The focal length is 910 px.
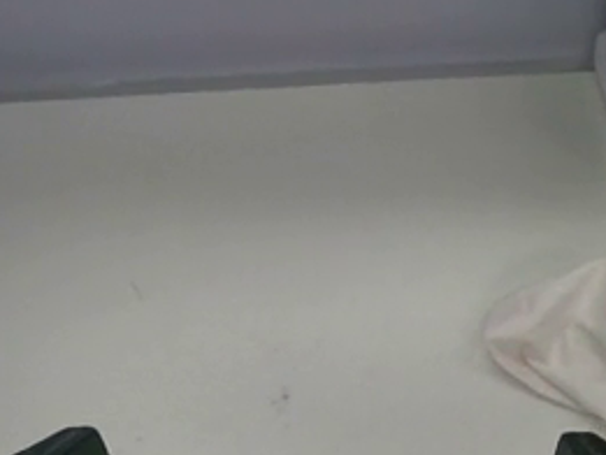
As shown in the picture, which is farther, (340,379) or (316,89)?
(316,89)

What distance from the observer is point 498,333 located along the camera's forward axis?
1.955 feet

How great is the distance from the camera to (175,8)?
0.730 meters

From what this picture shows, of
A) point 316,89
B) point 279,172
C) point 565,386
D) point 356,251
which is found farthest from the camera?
point 316,89

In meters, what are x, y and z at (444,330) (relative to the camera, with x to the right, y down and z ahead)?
(0.097, 0.071, 0.611)

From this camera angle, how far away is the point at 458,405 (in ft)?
1.883

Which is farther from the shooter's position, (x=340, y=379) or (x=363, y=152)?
(x=363, y=152)

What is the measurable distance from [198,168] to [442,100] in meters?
0.206

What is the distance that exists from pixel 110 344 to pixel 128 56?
0.264 meters

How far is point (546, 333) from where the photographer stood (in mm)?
595

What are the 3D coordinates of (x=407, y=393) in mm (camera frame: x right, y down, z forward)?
(68, 108, 581)

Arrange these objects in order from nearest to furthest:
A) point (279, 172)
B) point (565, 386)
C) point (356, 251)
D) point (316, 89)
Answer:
point (565, 386) < point (356, 251) < point (279, 172) < point (316, 89)

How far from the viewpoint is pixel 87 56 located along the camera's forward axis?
0.759 m

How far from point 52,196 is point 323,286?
0.216 meters

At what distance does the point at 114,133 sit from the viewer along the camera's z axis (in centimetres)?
72.9

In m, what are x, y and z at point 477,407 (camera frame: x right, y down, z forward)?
(0.113, 0.116, 0.574)

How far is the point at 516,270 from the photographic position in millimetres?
643

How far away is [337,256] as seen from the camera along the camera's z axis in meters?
0.652

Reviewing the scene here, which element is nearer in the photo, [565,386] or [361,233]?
[565,386]

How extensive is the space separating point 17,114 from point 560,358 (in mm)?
457

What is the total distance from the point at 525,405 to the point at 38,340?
32.5 cm

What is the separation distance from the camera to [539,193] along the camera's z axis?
2.256ft

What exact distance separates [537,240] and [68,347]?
0.338 metres
